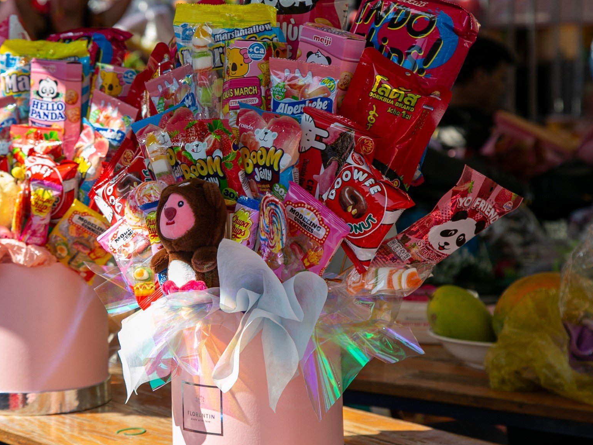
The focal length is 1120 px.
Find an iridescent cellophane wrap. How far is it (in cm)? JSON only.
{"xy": [281, 322], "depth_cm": 114.0}
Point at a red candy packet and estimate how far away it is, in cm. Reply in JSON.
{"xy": [449, 221], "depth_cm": 117.3}
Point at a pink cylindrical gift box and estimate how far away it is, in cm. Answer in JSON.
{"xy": [35, 342], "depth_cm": 137.2}
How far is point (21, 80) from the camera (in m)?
1.43
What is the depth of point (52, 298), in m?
1.37
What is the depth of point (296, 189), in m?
1.16
